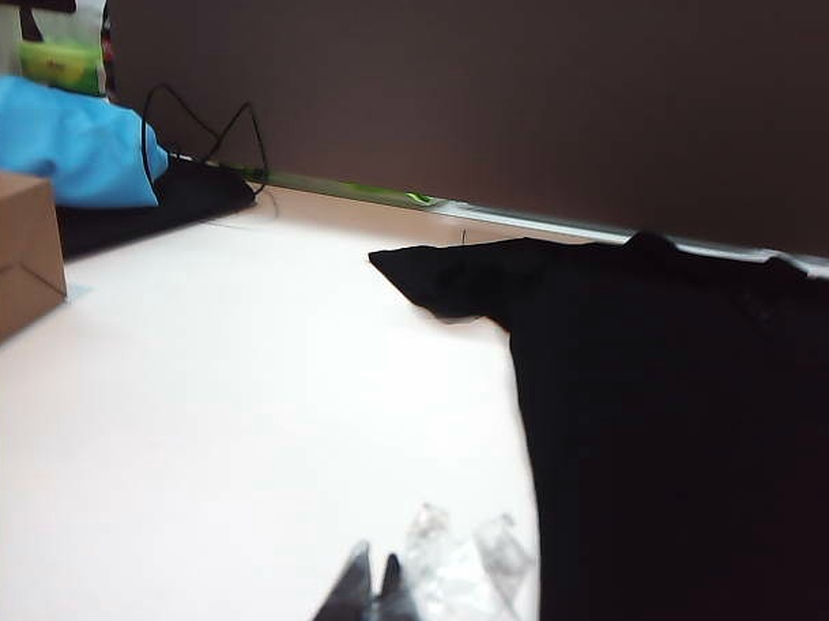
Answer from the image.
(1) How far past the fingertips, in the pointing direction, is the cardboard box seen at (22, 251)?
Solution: 31.0cm.
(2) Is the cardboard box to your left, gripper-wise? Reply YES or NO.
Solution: YES.
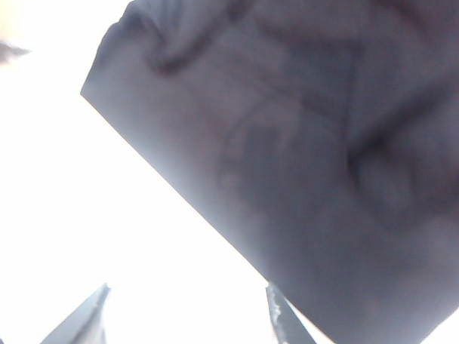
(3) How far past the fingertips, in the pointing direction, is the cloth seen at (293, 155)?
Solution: 19.3cm.
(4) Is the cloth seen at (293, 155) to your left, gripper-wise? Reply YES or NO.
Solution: NO.
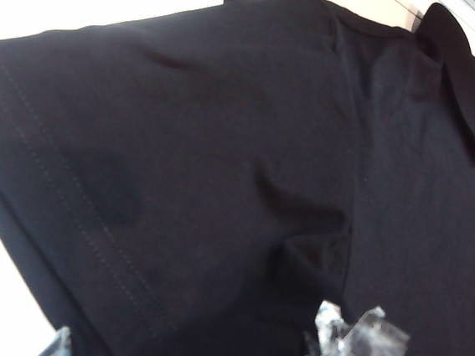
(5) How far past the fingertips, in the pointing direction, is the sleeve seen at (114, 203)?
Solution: 3.9cm.
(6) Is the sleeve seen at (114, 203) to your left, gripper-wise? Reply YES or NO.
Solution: YES.
